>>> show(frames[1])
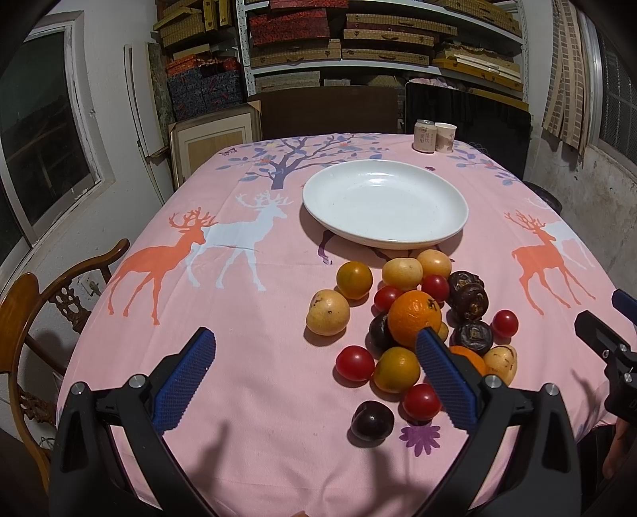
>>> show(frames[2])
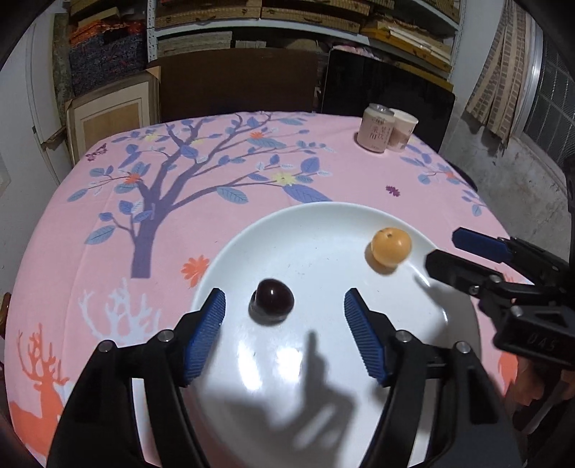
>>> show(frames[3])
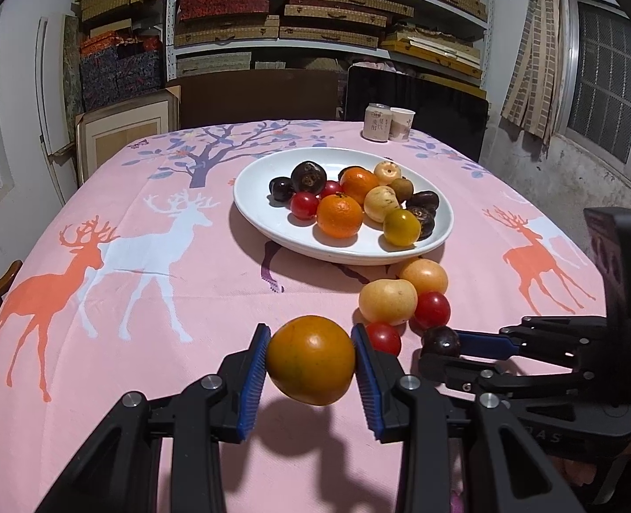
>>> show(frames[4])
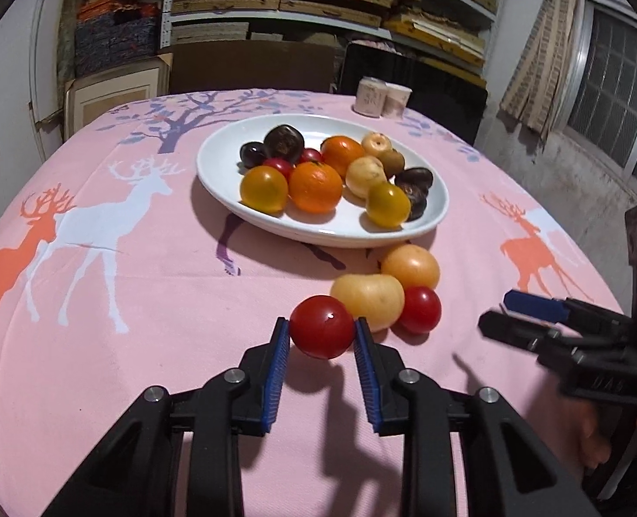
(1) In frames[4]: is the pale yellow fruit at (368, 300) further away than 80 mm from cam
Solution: yes
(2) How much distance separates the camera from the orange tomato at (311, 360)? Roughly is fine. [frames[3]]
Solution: I'd estimate 93 mm.
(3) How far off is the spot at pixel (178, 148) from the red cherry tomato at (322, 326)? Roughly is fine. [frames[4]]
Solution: Close to 312 mm.
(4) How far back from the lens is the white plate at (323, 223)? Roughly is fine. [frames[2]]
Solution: 215 mm, roughly.
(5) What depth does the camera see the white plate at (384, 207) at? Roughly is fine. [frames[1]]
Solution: Estimated at 368 mm.
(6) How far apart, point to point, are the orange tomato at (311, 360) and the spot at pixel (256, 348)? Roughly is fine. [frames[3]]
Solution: Best guess: 22 mm.
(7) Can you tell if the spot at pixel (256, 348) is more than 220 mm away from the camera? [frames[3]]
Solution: no
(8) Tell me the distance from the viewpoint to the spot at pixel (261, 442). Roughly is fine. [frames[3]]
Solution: About 125 mm from the camera.
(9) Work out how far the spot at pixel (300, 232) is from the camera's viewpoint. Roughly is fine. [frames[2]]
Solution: It's roughly 209 mm from the lens.
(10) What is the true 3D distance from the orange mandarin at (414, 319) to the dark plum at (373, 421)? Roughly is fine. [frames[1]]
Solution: Close to 79 mm.
